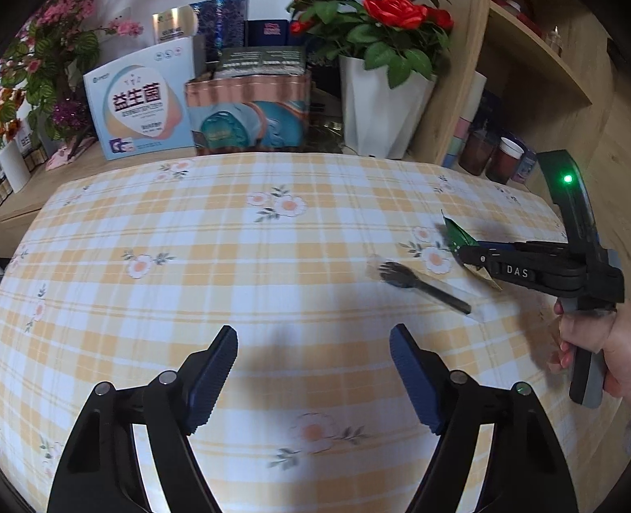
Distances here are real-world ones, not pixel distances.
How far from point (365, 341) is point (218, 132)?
372mm

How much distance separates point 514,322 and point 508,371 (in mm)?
62

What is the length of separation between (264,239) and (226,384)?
0.14 metres

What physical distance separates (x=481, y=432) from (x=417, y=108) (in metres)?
0.45

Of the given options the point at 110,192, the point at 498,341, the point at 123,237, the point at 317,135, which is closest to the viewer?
the point at 498,341

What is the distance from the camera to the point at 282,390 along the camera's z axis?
0.16 meters

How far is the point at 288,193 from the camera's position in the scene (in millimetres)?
297

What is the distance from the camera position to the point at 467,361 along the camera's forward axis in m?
0.18

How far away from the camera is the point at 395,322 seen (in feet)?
0.66

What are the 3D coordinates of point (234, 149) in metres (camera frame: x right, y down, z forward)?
(-0.134, -0.179, 0.374)

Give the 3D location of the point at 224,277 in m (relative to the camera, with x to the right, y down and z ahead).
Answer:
(-0.081, 0.019, 0.211)

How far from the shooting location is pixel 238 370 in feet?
0.53

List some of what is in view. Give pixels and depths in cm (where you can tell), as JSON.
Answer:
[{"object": "tablecloth", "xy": [233, 243], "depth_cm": 23.8}, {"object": "wrapper", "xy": [455, 235], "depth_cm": 25.0}, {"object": "wooden shelf", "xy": [528, 73]}, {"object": "clear sleeve", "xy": [425, 286]}]

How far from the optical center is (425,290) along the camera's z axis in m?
0.22

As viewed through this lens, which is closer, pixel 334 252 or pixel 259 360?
pixel 259 360

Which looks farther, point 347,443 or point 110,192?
point 110,192

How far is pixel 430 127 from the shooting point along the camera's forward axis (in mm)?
390

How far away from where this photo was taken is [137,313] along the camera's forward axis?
0.18 meters
